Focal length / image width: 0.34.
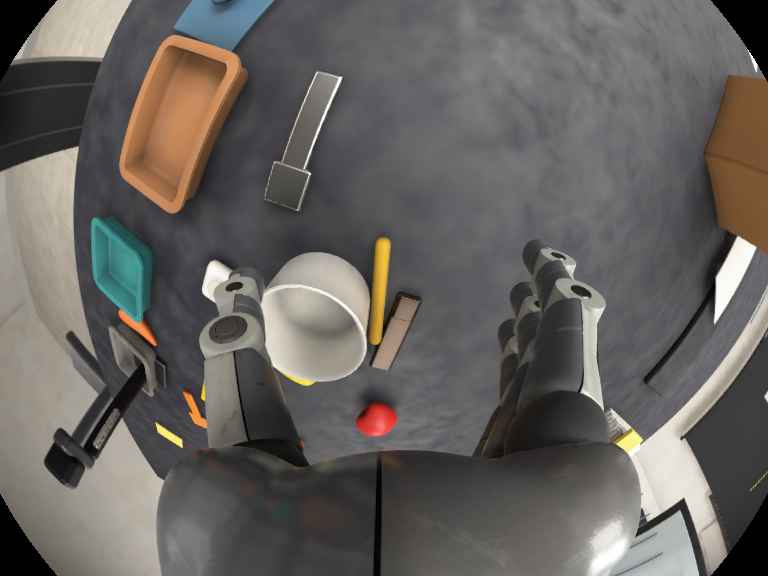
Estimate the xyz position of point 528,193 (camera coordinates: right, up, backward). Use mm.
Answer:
(134, 87, -207)

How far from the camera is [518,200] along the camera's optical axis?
0.211m

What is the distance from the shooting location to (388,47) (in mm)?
150

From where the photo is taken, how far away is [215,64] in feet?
0.469

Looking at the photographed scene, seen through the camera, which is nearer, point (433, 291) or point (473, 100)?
point (473, 100)

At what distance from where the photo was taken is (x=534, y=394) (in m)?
0.051

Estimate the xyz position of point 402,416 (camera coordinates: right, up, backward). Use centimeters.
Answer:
(2.8, -19.8, -37.1)

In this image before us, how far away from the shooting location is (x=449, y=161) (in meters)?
0.198

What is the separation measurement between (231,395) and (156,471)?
7.922 ft

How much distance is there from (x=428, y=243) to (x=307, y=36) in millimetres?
222

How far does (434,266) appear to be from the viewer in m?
0.247

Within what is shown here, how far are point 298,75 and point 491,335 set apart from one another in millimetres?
332

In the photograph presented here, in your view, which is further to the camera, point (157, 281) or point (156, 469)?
point (156, 469)

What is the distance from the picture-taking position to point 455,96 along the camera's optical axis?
0.556 feet

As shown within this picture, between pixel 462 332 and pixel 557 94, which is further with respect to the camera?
pixel 462 332

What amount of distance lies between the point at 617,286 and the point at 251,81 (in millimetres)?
471

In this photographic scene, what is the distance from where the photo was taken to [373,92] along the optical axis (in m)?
0.171

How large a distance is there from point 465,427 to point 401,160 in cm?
41.3

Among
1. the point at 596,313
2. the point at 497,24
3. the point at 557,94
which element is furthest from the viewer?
the point at 557,94

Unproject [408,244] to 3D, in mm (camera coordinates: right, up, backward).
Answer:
(22, 40, -237)

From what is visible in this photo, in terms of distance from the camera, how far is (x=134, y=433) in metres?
0.660

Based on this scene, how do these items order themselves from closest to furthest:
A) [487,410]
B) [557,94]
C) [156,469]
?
[557,94]
[487,410]
[156,469]
